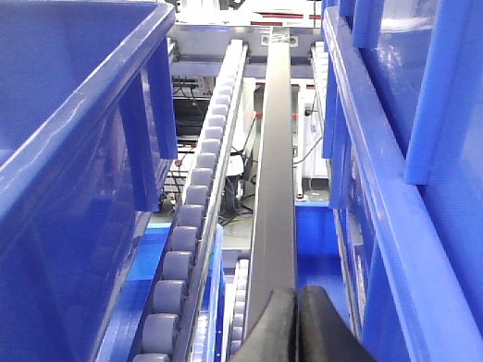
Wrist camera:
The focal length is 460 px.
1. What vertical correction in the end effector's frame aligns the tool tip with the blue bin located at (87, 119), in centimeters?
Move the gripper 2.7 centimeters up.
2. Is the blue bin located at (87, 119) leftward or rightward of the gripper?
Left.
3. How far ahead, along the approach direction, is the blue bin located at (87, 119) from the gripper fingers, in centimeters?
14.1 centimeters along the approach axis.
